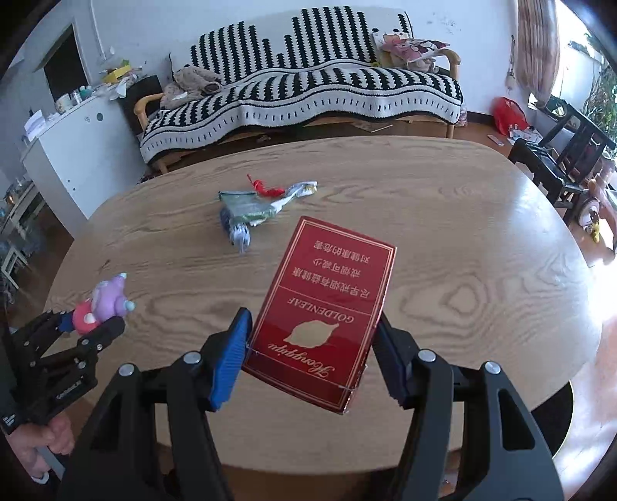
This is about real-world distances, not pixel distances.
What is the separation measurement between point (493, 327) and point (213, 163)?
58.2 cm

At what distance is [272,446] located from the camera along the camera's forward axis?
0.512 ft

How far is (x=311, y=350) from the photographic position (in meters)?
0.10

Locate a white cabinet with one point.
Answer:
(66, 147)

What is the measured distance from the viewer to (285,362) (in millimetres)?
98

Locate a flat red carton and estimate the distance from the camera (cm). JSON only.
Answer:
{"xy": [328, 305], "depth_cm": 10.7}

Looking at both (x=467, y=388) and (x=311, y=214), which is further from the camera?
(x=311, y=214)

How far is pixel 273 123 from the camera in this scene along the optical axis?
0.93 metres

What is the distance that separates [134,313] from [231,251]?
0.578 ft

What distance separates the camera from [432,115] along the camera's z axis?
0.88 metres

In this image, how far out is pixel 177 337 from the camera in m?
0.23

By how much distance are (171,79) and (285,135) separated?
108.1cm

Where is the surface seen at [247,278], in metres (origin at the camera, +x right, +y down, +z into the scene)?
(-0.074, 0.030, 0.274)

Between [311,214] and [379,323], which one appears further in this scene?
[311,214]

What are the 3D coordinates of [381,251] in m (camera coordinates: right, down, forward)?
(0.037, -0.001, 0.117)

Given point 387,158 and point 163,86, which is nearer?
point 387,158

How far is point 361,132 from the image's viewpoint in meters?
1.44

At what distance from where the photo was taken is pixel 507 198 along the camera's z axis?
0.30 meters

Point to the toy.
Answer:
(98, 305)

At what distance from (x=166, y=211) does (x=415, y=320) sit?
45.0 cm
